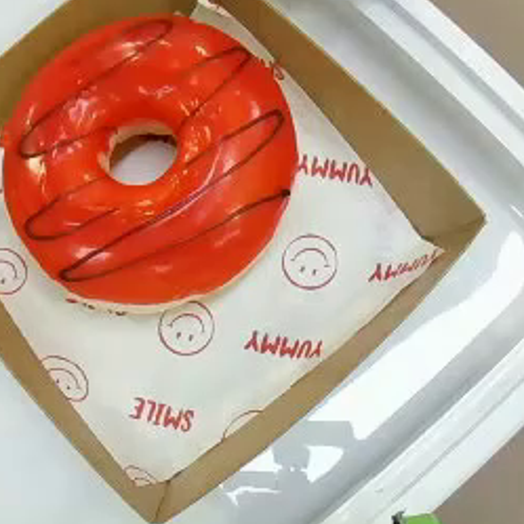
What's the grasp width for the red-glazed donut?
About 87 mm.
